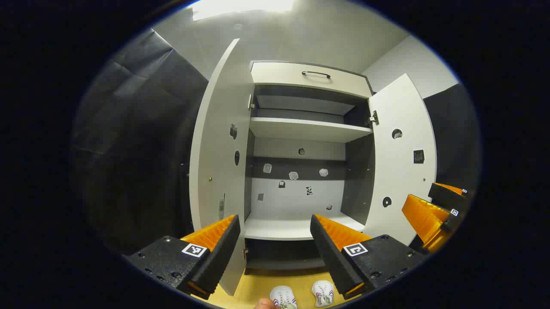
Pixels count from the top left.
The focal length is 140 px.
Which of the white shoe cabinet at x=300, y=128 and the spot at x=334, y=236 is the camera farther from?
The white shoe cabinet at x=300, y=128
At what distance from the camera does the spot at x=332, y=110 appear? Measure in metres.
0.588 metres
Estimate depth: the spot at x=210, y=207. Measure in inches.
7.0 inches
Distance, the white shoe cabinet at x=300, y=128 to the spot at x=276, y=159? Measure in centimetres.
20.6 centimetres
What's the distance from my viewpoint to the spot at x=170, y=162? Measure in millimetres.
566 millimetres
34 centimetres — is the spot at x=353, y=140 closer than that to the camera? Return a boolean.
False
